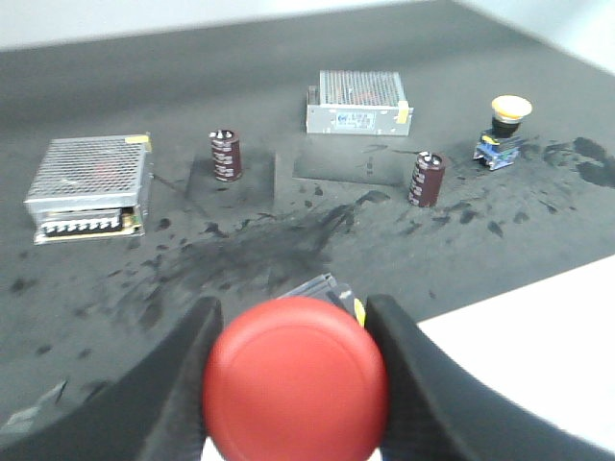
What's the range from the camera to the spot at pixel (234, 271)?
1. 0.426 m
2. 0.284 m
1

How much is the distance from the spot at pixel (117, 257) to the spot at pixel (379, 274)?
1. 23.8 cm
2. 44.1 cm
1

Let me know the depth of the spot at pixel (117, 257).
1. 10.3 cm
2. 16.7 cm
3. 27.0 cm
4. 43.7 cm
4

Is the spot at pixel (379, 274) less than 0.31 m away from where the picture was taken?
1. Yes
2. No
2

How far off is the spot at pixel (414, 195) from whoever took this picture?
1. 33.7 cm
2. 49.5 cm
2

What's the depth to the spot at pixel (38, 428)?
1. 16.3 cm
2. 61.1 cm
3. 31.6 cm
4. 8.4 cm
3

